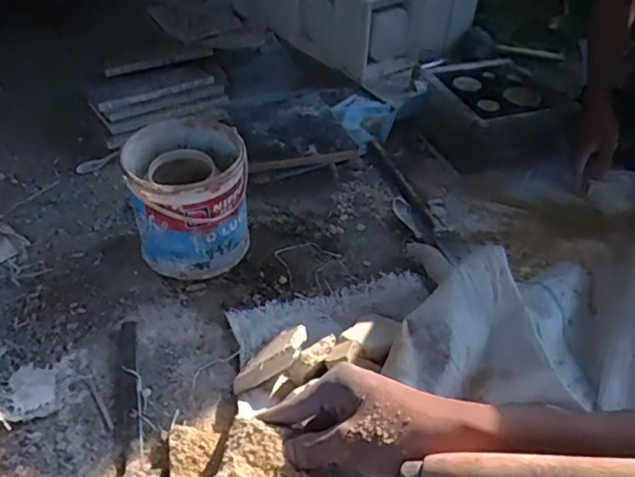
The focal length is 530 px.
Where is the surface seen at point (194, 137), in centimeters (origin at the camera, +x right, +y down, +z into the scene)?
(-19.6, -16.0, 85.1)

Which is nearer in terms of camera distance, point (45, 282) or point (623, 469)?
point (623, 469)

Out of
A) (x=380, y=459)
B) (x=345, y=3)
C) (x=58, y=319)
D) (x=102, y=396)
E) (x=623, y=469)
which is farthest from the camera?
(x=345, y=3)

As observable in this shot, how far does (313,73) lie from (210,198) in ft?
2.258

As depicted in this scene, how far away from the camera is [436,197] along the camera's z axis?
1.012m

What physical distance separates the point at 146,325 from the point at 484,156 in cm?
71.1

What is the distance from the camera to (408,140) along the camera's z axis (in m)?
1.129

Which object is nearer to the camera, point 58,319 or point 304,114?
point 58,319

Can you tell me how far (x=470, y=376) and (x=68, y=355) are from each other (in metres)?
0.544

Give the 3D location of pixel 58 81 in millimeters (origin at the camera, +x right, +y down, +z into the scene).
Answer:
(-593, -360, 1226)

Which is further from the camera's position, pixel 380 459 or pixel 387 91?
pixel 387 91

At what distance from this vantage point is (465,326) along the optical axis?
0.707m

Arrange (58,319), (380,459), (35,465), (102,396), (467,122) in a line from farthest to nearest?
(467,122) → (58,319) → (102,396) → (35,465) → (380,459)

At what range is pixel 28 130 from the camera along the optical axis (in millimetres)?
1137

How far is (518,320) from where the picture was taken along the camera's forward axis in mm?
729

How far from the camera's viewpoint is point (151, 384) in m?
0.700

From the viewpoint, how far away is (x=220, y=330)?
2.544 feet

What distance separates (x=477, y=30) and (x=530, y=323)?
79.3 cm

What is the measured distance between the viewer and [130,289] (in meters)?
0.823

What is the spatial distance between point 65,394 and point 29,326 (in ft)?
0.457

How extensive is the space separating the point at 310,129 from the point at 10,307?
2.016 ft

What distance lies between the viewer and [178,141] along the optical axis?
85.7cm

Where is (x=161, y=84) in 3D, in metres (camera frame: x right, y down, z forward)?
(-0.321, -0.316, 1.098)
